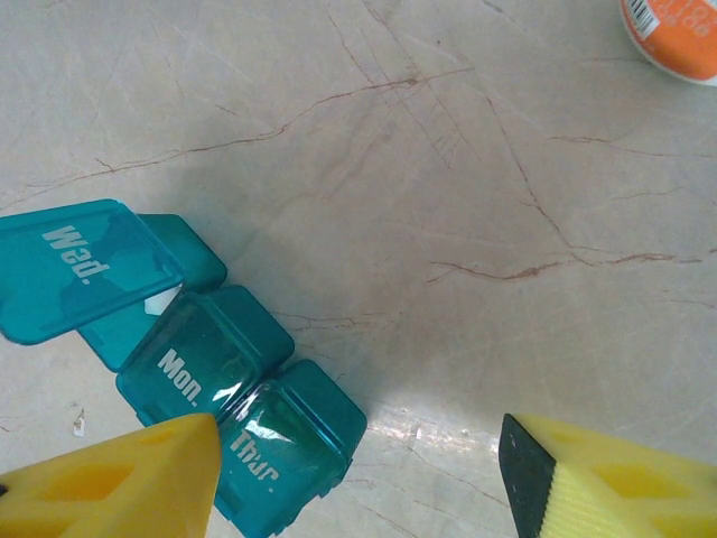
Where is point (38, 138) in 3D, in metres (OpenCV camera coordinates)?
(-0.104, -0.044, 0.144)

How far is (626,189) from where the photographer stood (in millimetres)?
95

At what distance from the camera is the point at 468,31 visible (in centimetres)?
10.1

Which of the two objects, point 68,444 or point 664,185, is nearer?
point 664,185

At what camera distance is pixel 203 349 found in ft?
0.351

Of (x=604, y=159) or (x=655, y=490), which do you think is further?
(x=604, y=159)

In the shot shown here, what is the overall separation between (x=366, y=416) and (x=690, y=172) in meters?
0.095

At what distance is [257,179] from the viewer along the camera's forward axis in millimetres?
122

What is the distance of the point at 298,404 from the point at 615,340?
75mm

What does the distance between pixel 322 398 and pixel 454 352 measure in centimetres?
3.5

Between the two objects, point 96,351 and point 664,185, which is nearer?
point 664,185

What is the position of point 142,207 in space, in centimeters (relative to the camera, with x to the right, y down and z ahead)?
(-6.5, -1.9, 13.5)

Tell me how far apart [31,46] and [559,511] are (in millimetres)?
187

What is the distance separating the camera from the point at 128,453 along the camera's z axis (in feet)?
0.234

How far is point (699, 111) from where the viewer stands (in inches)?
3.53

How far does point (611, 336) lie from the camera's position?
10.0 cm

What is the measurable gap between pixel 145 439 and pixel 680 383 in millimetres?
111

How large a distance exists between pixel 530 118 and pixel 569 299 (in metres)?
0.043

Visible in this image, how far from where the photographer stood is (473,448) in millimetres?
114

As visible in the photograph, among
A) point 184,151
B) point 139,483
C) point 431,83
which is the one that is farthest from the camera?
point 184,151

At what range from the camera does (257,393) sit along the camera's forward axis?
0.349 ft

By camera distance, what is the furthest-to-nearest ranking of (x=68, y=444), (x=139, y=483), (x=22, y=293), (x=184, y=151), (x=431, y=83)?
(x=68, y=444)
(x=184, y=151)
(x=431, y=83)
(x=22, y=293)
(x=139, y=483)

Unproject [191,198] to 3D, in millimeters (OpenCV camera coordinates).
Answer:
(-48, -21, 129)
